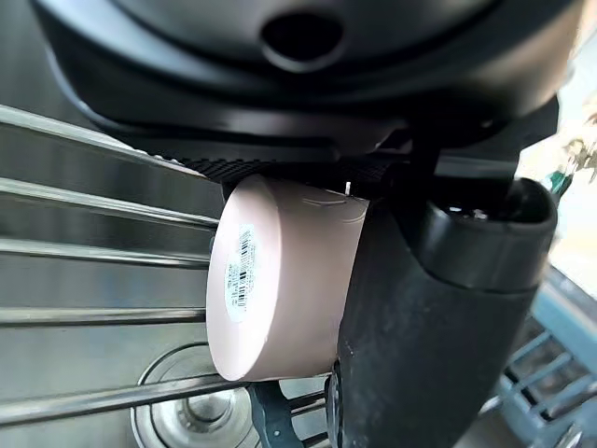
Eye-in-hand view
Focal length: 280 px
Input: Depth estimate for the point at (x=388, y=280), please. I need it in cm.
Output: 6.8 cm
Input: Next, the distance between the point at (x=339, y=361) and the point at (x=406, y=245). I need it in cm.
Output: 5.7 cm
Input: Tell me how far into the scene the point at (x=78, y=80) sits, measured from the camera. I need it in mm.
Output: 49 mm
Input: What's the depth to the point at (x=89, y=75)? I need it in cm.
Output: 4.8 cm
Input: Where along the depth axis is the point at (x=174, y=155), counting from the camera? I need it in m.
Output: 0.070 m
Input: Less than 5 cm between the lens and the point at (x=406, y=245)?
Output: no
